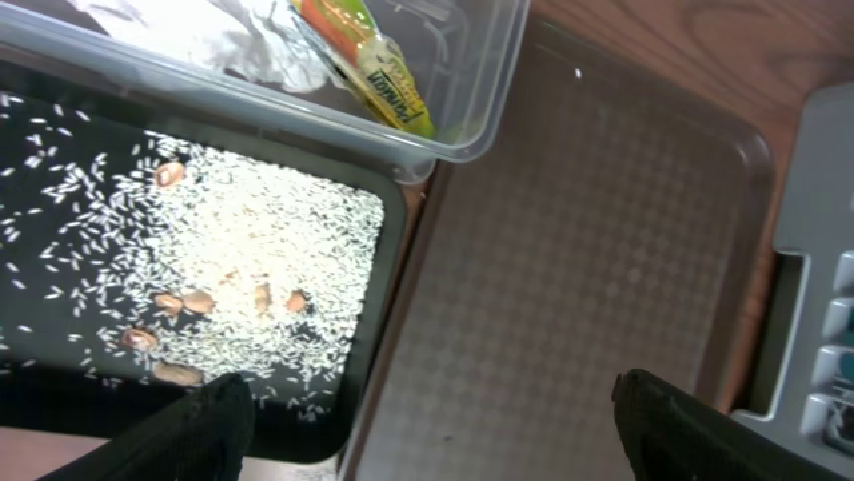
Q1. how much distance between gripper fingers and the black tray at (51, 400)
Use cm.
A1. 28.8 cm

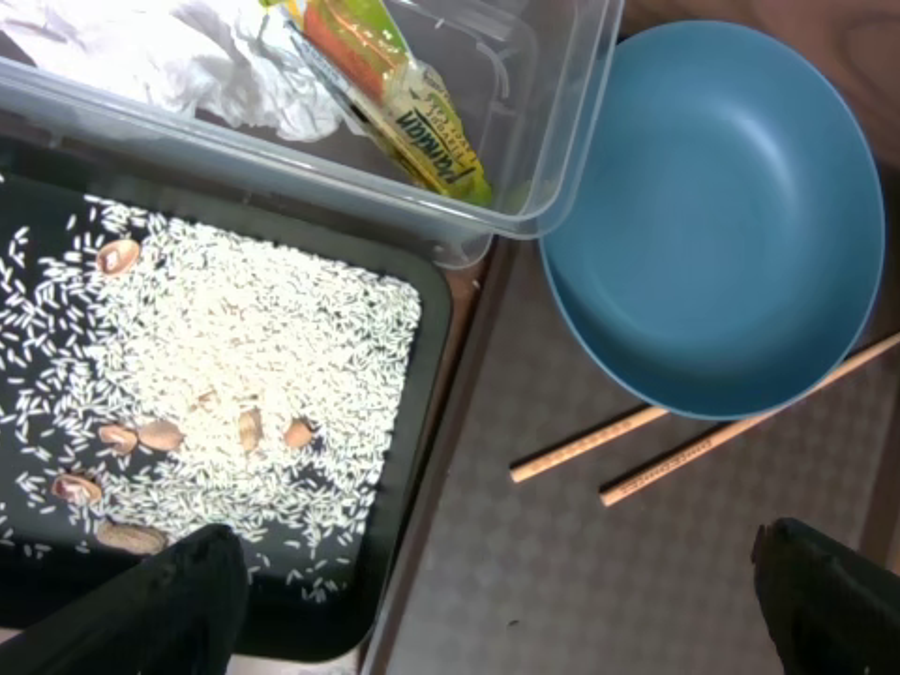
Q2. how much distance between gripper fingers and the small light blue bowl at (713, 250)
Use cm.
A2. 30.4 cm

